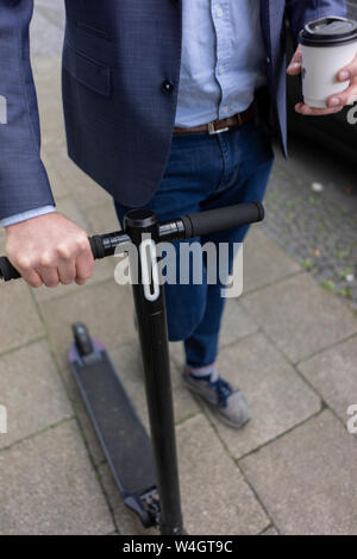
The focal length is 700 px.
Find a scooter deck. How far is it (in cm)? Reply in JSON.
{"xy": [117, 425], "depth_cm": 184.2}
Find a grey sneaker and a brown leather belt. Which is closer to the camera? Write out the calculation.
Grey sneaker: at (220, 399), depth ≈ 190.0 cm
Brown leather belt: at (219, 124), depth ≈ 142.0 cm
Comparison: 142.0 < 190.0
Closer: brown leather belt
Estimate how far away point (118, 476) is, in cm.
172.7
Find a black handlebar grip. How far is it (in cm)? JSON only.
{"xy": [221, 219], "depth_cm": 116.6}
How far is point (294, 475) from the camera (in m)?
1.787
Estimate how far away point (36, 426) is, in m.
1.903
